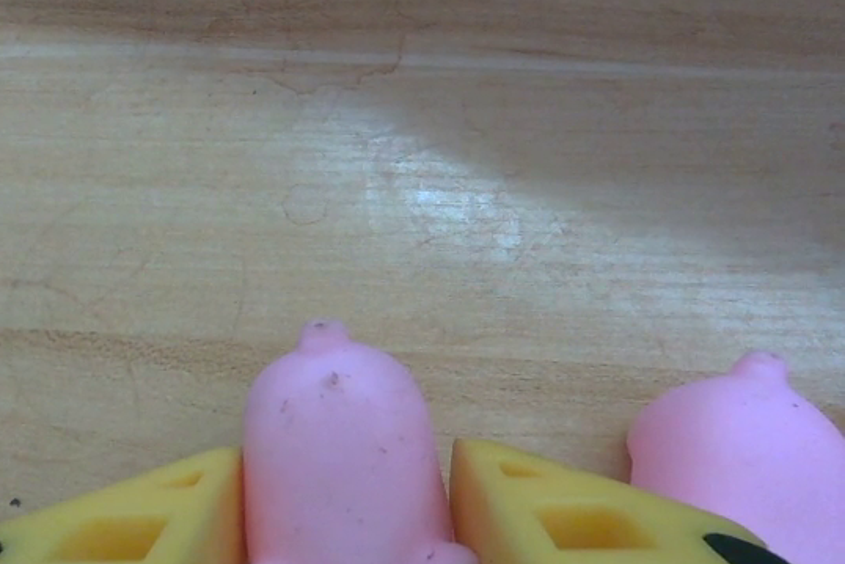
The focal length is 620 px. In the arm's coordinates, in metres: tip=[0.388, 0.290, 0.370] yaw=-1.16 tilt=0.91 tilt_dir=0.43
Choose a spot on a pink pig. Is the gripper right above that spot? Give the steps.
Pink pig: at (340, 461)
Spot straight below the gripper: (351, 471)
Offset right in the picture ≈ 0.000 m
Offset up in the picture ≈ -0.001 m
Picture right, in the arm's axes = (cos(yaw), sin(yaw)) = (cos(-1.16), sin(-1.16)) = (0.399, -0.917)
Picture up, in the arm's axes = (-sin(yaw), cos(yaw)) = (0.917, 0.399)
Move = offset right × picture right + offset up × picture up = 0.000 × (0.399, -0.917) + (-0.001) × (0.917, 0.399) = (-0.001, 0.000) m
Target = tip + move = (0.388, 0.290) + (-0.001, 0.000) = (0.387, 0.290) m
Distance to move = √((-0.001)² + 0.000²) = 0.001 m
Lined up (within 0.02 m)? 0.001 < 0.02, so yes
